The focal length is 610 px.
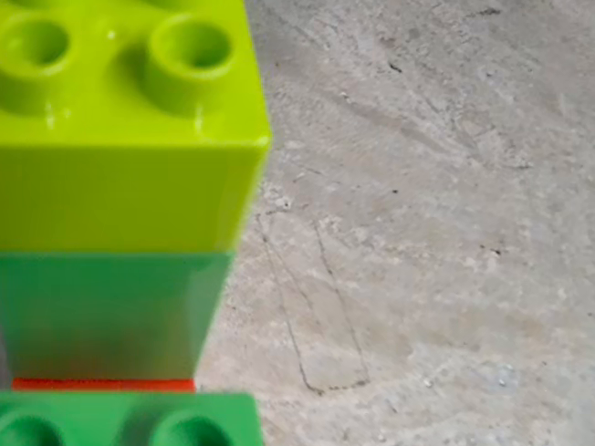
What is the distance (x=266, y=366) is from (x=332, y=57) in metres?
0.126

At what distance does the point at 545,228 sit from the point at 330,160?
0.071m

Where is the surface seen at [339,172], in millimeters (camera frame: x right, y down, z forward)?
(12, -16, 226)

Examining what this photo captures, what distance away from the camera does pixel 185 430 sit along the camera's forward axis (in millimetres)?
64

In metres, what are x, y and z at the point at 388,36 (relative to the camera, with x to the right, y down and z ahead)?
(0.033, -0.071, 0.271)

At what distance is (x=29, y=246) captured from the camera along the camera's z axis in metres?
0.065

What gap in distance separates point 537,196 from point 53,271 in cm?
20.6

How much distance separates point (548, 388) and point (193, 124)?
17.3 cm

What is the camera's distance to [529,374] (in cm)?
20.8

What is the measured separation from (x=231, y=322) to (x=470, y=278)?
0.259 feet

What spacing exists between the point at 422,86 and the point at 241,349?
0.429 ft

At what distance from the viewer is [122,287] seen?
75mm

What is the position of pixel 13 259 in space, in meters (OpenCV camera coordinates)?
(-0.033, 0.004, 0.067)

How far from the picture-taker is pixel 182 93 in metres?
0.059

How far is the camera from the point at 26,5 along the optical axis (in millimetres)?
61

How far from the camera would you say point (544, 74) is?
0.930ft

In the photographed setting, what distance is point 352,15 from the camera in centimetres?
27.2

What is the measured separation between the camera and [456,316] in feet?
0.691
